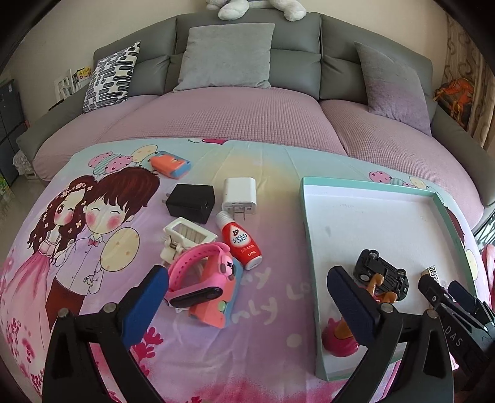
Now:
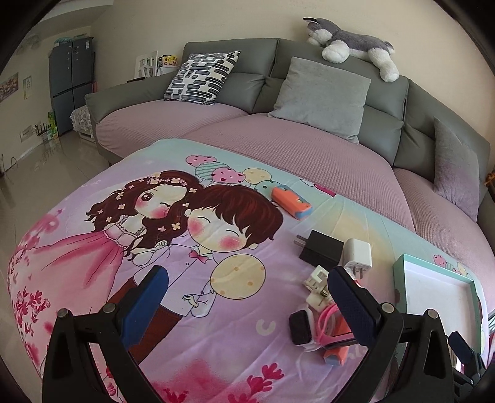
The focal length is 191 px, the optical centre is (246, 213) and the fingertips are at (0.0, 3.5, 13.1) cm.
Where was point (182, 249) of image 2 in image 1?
[84, 241]
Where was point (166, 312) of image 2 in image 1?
[75, 295]
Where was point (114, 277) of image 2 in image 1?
[46, 281]
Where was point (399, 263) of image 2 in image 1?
[301, 189]
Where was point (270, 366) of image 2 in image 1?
[149, 331]
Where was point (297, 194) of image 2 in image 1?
[173, 155]
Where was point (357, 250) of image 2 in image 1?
[231, 189]
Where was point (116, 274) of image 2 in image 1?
[47, 279]
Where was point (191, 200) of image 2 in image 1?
[88, 197]
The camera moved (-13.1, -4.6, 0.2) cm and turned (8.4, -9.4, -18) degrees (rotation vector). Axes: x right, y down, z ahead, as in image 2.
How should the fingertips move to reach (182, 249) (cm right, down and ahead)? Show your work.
Same point in image 1: (84, 241)
Lens distortion: too large to triangulate
Depth: about 23.8 cm
Right of the camera: about -8.4 cm
Down from the camera: about 4.8 cm
From the fingertips = (right, down, depth) - fingertips = (-8.4, 4.8, 23.8) - (0.0, 3.5, 13.1) = (-8.4, 1.3, 10.7) cm
Between the fingers? no
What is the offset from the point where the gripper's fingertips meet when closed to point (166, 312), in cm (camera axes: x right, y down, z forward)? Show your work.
Same point in image 1: (75, 295)
Lens distortion: too large to triangulate
Depth: about 17.3 cm
Right of the camera: about -8.6 cm
Down from the camera: about 10.7 cm
From the fingertips = (right, down, depth) - fingertips = (-8.6, 10.7, 17.3) - (0.0, 3.5, 13.1) = (-8.6, 7.2, 4.2) cm
Between the fingers? no
